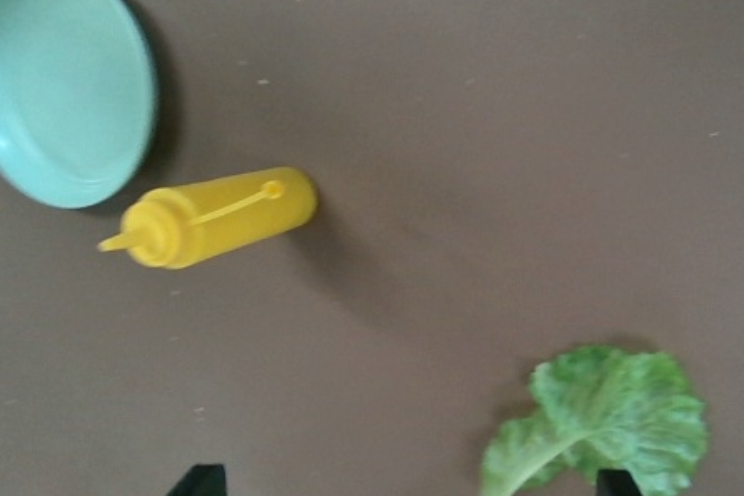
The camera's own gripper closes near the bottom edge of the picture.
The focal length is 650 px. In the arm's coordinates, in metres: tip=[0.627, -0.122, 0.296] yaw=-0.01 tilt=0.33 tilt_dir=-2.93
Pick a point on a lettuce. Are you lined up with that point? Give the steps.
Lettuce: pixel (616, 408)
Spot straight below the gripper: (579, 257)
Gap right in the picture ≈ 0.029 m
Gap up in the picture ≈ -0.098 m
Picture right, in the arm's axes = (cos(yaw), sin(yaw)) = (cos(-0.01), sin(-0.01)) = (1.000, -0.010)
Picture up, in the arm's axes = (-sin(yaw), cos(yaw)) = (0.010, 1.000)
Move = gap right × picture right + gap up × picture up = 0.029 × (1.000, -0.010) + (-0.098) × (0.010, 1.000) = (0.028, -0.098) m
Goal = tip + move = (0.627, -0.122) + (0.028, -0.098) = (0.655, -0.220) m
Distance to move = √(0.028² + (-0.098)²) = 0.102 m
Lined up (within 0.02 m)? 0.102 ≥ 0.02, so no
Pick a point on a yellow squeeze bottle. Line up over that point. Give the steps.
Yellow squeeze bottle: pixel (179, 227)
Spot straight below the gripper: (579, 257)
Gap right in the picture ≈ -0.201 m
Gap up in the picture ≈ 0.036 m
Picture right, in the arm's axes = (cos(yaw), sin(yaw)) = (cos(-0.01), sin(-0.01)) = (1.000, -0.010)
Picture up, in the arm's axes = (-sin(yaw), cos(yaw)) = (0.010, 1.000)
Move = gap right × picture right + gap up × picture up = -0.201 × (1.000, -0.010) + 0.036 × (0.010, 1.000) = (-0.201, 0.038) m
Goal = tip + move = (0.627, -0.122) + (-0.201, 0.038) = (0.426, -0.084) m
Distance to move = √((-0.201)² + 0.038²) = 0.205 m
Lined up before the move (within 0.02 m)? 0.205 ≥ 0.02, so no
